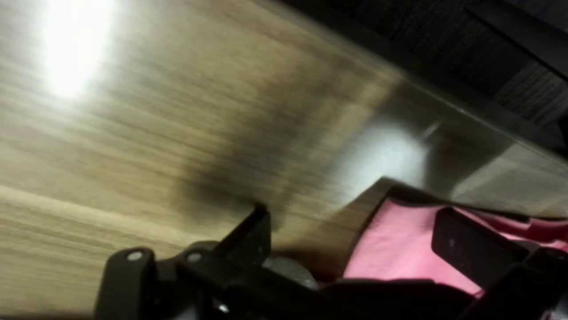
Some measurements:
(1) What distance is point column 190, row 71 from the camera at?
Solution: about 9.9 centimetres
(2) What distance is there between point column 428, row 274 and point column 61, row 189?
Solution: about 18.7 centimetres
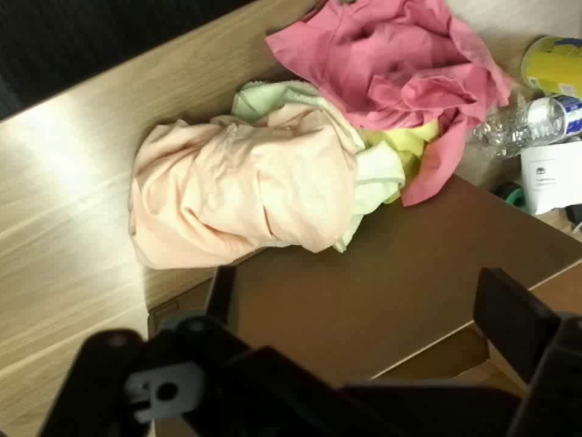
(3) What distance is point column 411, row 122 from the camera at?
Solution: about 53.6 centimetres
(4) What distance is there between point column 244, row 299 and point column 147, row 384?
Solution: about 46.6 centimetres
